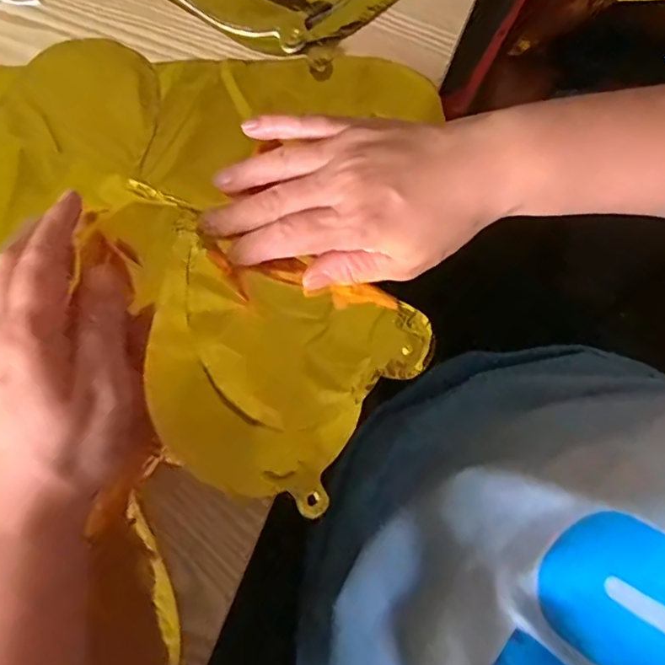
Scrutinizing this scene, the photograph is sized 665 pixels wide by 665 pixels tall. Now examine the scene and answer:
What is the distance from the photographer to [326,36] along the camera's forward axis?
34.3cm

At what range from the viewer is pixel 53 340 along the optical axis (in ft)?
0.823

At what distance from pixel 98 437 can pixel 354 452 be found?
0.241m

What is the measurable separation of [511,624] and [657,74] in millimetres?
760

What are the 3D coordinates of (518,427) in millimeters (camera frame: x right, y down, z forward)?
(106, 50, 358)

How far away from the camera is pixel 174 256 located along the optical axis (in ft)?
1.052

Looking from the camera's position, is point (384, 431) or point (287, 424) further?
point (384, 431)

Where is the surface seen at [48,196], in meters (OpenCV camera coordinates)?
(-0.162, -0.078, 0.319)

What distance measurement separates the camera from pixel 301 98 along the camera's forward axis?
0.350 meters

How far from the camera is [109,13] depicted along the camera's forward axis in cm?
34.3

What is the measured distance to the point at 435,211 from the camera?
0.945 feet

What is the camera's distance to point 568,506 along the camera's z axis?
0.813ft

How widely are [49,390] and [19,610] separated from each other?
8.2cm

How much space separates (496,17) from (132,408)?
711mm

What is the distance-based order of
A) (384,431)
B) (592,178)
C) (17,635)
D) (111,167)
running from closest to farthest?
1. (17,635)
2. (592,178)
3. (111,167)
4. (384,431)

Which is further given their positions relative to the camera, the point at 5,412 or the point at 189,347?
the point at 189,347

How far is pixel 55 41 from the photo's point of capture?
34.0 centimetres

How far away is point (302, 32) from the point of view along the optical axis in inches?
13.49

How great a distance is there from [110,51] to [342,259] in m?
0.203

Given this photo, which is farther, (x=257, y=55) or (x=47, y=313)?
(x=257, y=55)

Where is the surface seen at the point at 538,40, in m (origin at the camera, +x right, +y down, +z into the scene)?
(0.274, -0.390, 0.730)

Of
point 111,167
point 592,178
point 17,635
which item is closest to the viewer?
point 17,635

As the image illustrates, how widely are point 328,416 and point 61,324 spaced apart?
135 mm
